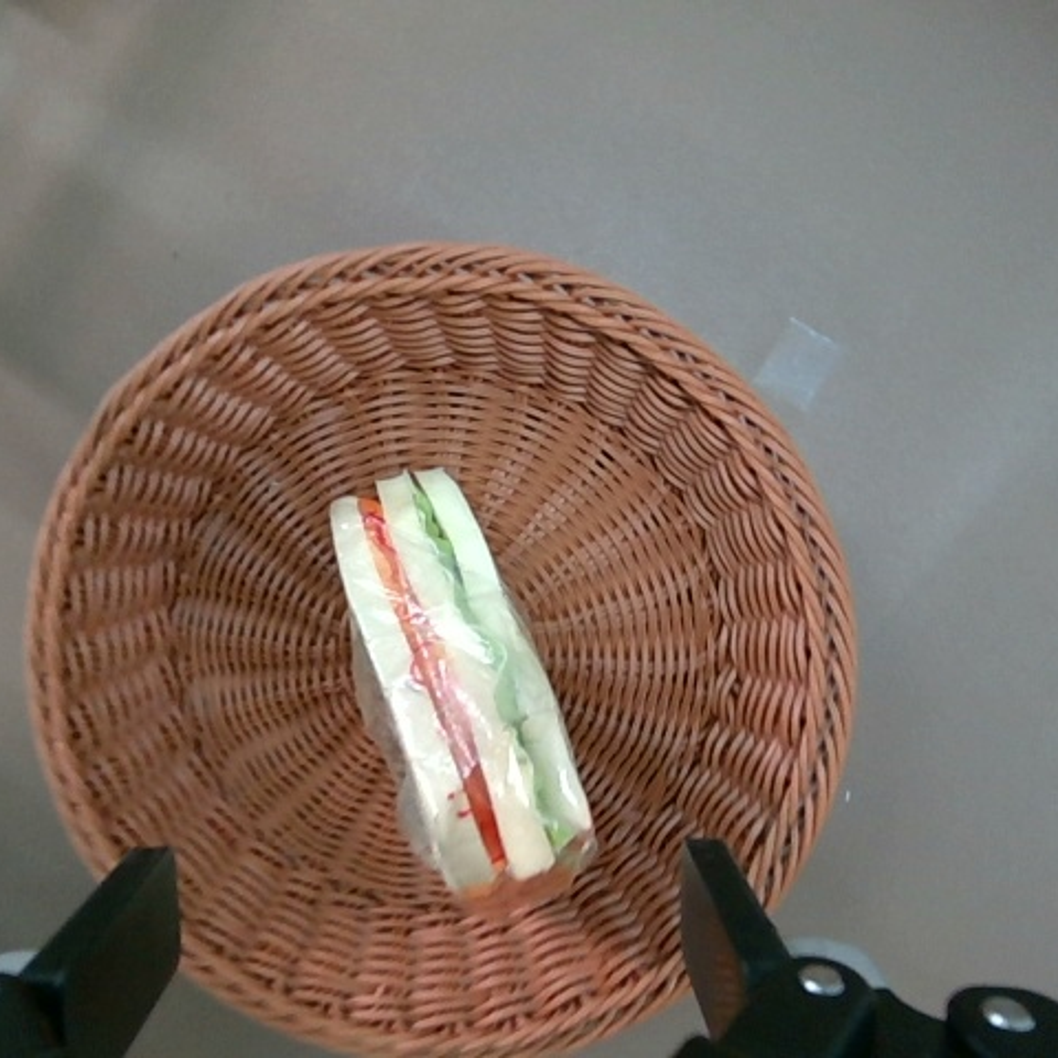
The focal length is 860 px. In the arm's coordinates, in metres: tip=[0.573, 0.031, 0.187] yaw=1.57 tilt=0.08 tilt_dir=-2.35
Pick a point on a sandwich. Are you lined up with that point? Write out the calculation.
Sandwich: pixel (452, 684)
Going straight down, the gripper lands at: (463, 681)
Error right in the image ≈ -0.003 m
Error up in the image ≈ -0.001 m
Image right, in the arm's axes = (cos(yaw), sin(yaw)) = (cos(1.57), sin(1.57)) = (0.001, 1.000)
Image up, in the arm's axes = (-sin(yaw), cos(yaw)) = (-1.000, 0.001)
Move = error right × image right + error up × image up = -0.003 × (0.001, 1.000) + (-0.001) × (-1.000, 0.001) = (0.001, -0.003) m
Goal = tip + move = (0.573, 0.031) + (0.001, -0.003) = (0.574, 0.028) m
Length of the move = √(0.001² + (-0.003)²) = 0.003 m
Lined up (within 0.02 m)? 0.003 < 0.02, so yes
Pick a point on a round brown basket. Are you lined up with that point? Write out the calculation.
Round brown basket: pixel (250, 662)
Going straight down, the gripper lands at: (463, 681)
Error right in the image ≈ -0.093 m
Error up in the image ≈ -0.015 m, ignoring height (the point only appears above the landing spot because of the viewpoint)
Image right, in the arm's axes = (cos(yaw), sin(yaw)) = (cos(1.57), sin(1.57)) = (0.001, 1.000)
Image up, in the arm's axes = (-sin(yaw), cos(yaw)) = (-1.000, 0.001)
Move = error right × image right + error up × image up = -0.093 × (0.001, 1.000) + (-0.015) × (-1.000, 0.001) = (0.015, -0.093) m
Goal = tip + move = (0.573, 0.031) + (0.015, -0.093) = (0.588, -0.062) m
Length of the move = √(0.015² + (-0.093)²) = 0.094 m
Lined up (within 0.02 m)? 0.094 ≥ 0.02, so no
